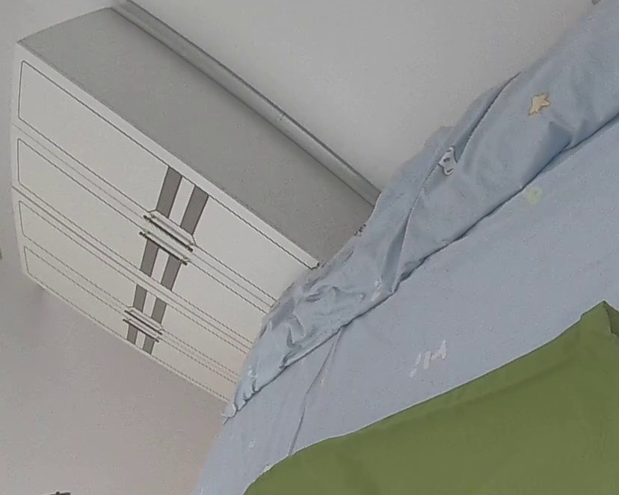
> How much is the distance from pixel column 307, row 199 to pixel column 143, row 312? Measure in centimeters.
The distance is about 118.1 centimeters.
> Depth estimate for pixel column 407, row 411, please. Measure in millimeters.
Estimated at 312 millimeters.
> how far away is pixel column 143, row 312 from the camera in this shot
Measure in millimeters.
Approximately 2181 millimeters.
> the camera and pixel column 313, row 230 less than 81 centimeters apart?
No.
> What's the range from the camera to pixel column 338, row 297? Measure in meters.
The depth is 0.757 meters.
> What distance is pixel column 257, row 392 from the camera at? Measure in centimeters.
Roughly 111.1 centimeters from the viewpoint.
